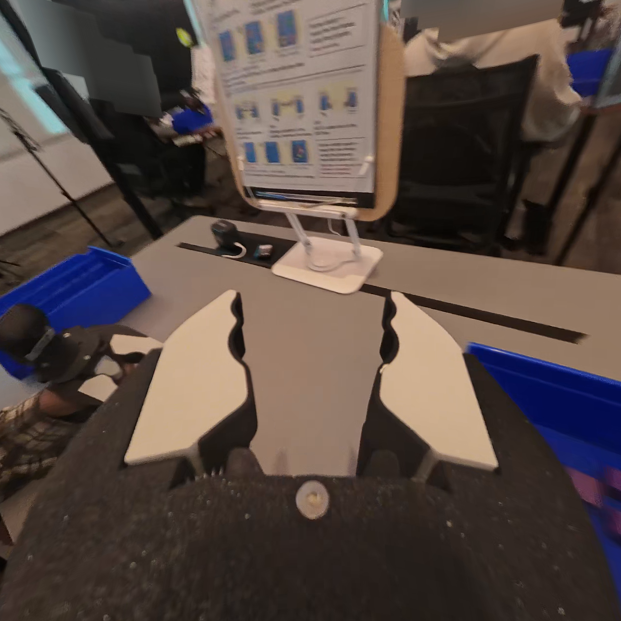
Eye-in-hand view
Please tell me the depth of pixel (x=118, y=228) as seen from the camera. -> 3194 millimeters.
Please tell me the depth of pixel (x=573, y=99) as seen from the camera. -> 834 millimeters.
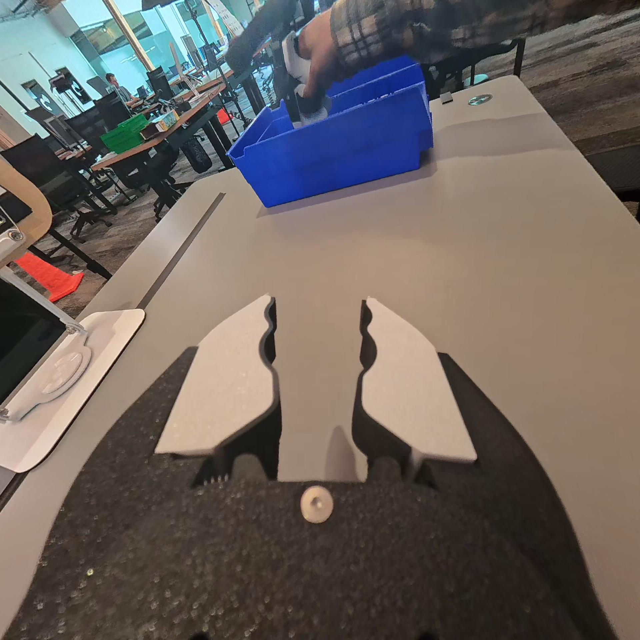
Please tell me the depth of pixel (x=39, y=102) as seen from the camera. -> 4653 millimeters.
Please tell me the depth of pixel (x=1, y=79) as seen from the camera. -> 4395 millimeters.
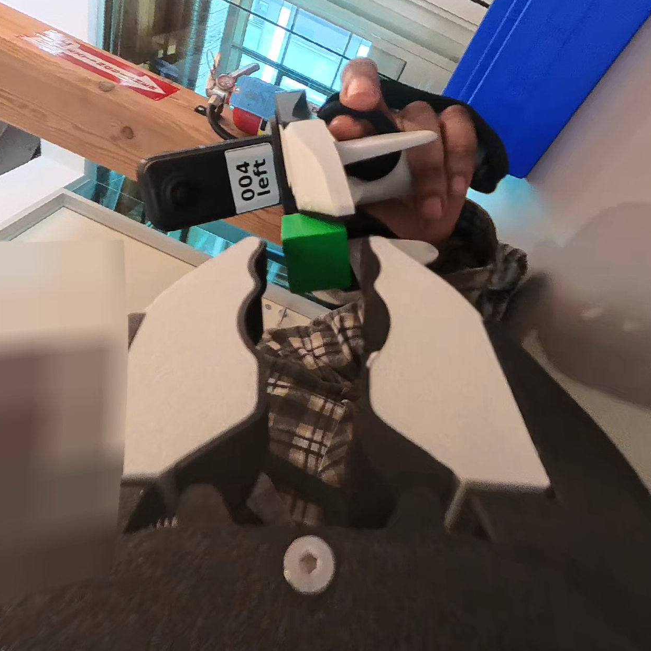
Please tell me the depth of pixel (x=595, y=560) as seen from the camera. -> 59 millimeters.
Please tell me the depth of pixel (x=35, y=96) as seen from the camera. -> 779 millimeters.
